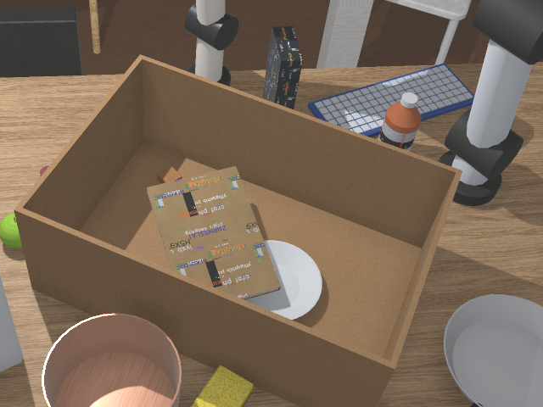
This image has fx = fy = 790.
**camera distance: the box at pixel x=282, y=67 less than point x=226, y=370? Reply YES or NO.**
NO.

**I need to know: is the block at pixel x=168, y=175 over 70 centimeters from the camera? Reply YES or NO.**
YES.

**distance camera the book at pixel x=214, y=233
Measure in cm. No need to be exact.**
137

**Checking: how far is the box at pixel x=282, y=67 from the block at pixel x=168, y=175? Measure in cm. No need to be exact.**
30

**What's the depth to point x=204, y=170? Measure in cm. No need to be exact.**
154

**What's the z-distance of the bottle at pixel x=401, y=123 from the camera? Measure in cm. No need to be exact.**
152

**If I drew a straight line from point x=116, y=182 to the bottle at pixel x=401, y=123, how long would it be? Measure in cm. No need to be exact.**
56

